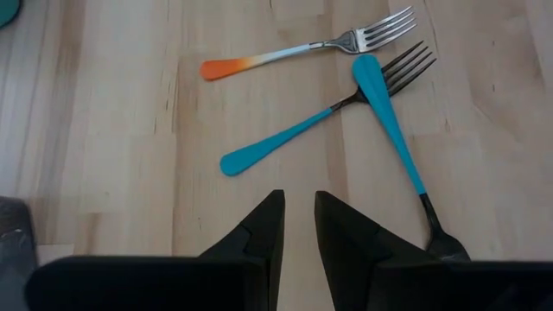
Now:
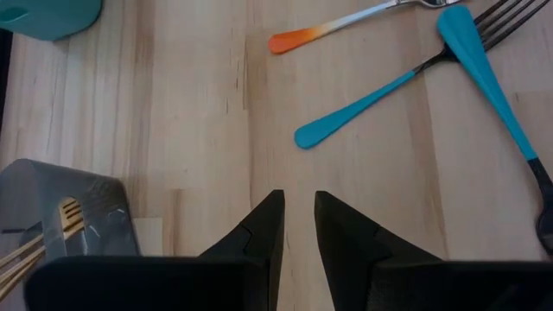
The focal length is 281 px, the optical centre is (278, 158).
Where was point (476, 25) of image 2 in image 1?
[383, 73]
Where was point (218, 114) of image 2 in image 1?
[144, 135]
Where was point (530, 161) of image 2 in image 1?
[421, 196]
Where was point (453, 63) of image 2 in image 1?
[364, 104]
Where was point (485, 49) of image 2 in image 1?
[389, 95]
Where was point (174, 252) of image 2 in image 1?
hidden
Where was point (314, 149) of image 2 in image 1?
[238, 176]
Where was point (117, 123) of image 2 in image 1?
[29, 137]
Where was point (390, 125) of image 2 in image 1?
[310, 157]
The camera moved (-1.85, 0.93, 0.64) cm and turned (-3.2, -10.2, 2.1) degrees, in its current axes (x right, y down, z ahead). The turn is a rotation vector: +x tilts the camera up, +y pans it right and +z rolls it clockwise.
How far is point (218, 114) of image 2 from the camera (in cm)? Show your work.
Same point in image 1: (144, 135)
Lens distortion: small
Corrected for the turn = (144, 135) rotated by (3.2, 10.2, -2.1) degrees = (200, 125)
Shift in x = 200 − 218 = -18 px
Pixels from centre = 200 − 278 = -78 px
Depth = (focal length × move right − pixels from centre × move ahead) / shift = (281 × (-1.85) − (-78) × 0.64) / (-18) = (-519.85 − (-49.92)) / (-18) = -469.93 / (-18) = 26.1 cm
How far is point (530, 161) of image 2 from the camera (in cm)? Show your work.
Same point in image 1: (421, 196)
Lens distortion: small
Corrected for the turn = (421, 196) rotated by (3.2, 10.2, -2.1) degrees = (491, 177)
Shift in x = 491 − 530 = -39 px
Pixels from centre = 491 − 278 = 213 px
Depth = (focal length × move right − pixels from centre × move ahead) / shift = (281 × (-1.85) − 213 × 0.64) / (-39) = (-519.85 − 136.32) / (-39) = -656.17 / (-39) = 16.8 cm
